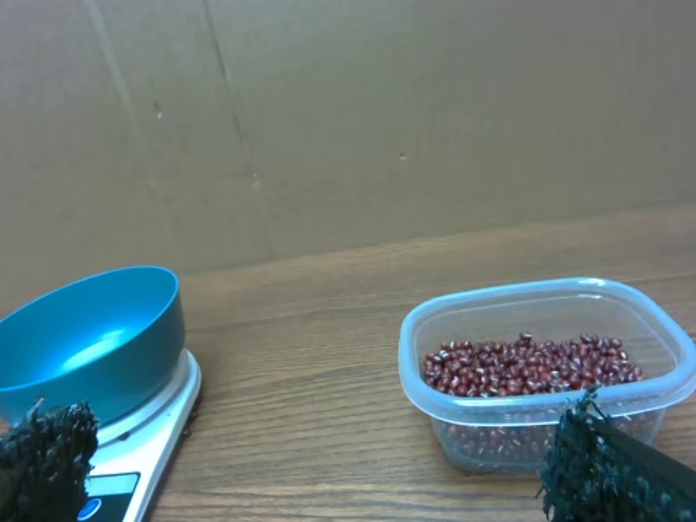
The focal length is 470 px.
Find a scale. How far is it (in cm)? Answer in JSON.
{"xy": [138, 441], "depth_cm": 34.8}
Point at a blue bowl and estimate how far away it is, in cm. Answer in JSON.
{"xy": [87, 345], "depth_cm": 44.1}
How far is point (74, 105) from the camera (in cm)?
59.1
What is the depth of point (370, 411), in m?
0.359
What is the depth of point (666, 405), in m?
0.232
